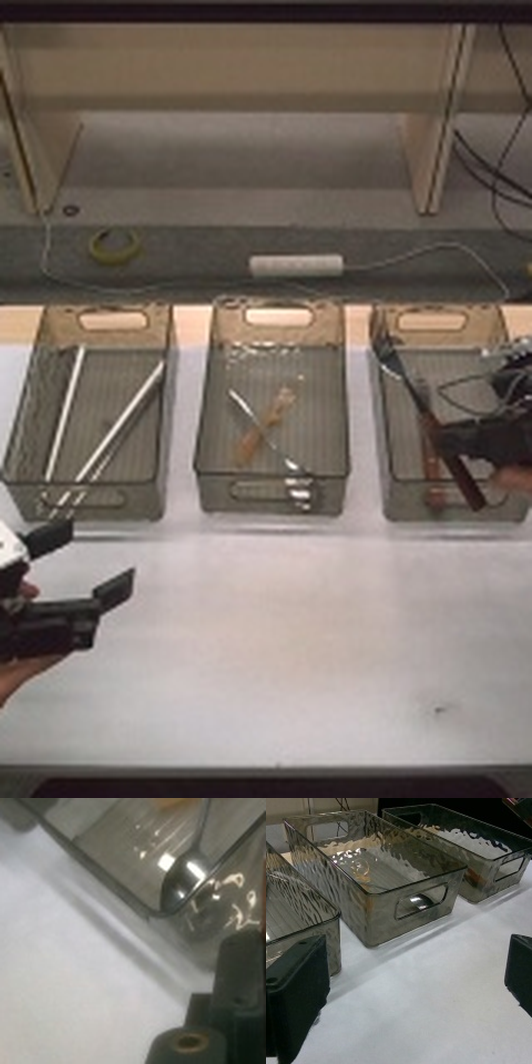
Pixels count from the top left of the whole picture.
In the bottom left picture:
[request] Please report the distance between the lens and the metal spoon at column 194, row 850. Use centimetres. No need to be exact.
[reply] 30 cm.
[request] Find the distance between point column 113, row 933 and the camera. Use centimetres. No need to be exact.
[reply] 30 cm.
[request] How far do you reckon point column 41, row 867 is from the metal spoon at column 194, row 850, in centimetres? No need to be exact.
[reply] 11 cm.
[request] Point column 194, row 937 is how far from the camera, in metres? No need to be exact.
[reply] 0.22 m.
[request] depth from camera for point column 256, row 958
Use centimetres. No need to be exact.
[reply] 8 cm.
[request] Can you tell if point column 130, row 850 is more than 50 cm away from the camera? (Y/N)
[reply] N.
